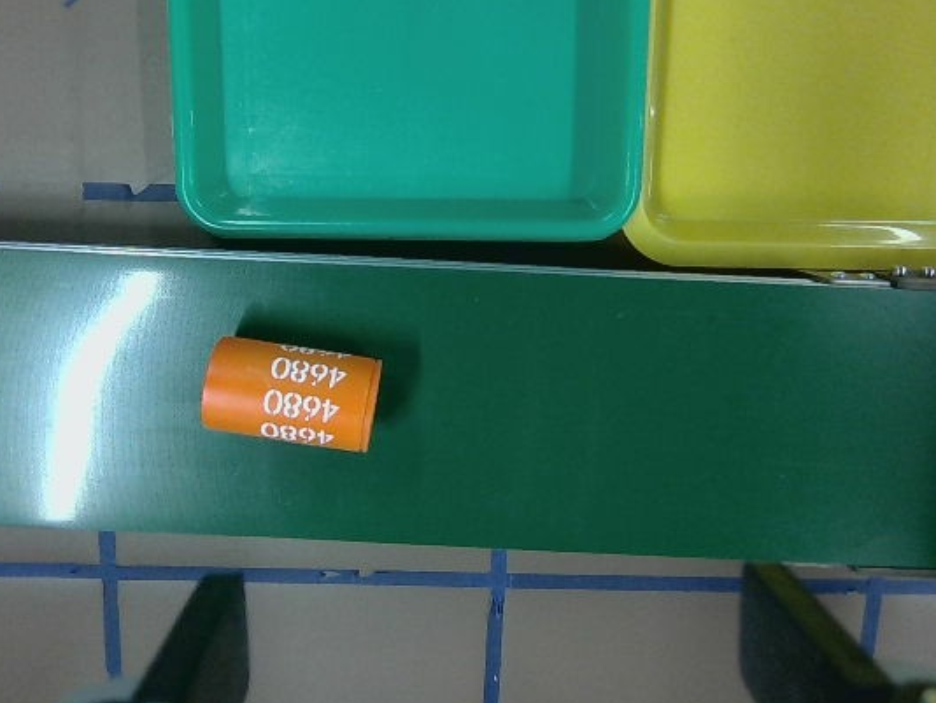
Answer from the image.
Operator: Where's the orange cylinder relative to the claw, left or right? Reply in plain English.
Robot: Pretty sure it's left.
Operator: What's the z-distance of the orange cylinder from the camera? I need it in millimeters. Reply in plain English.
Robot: Roughly 388 mm from the viewpoint.
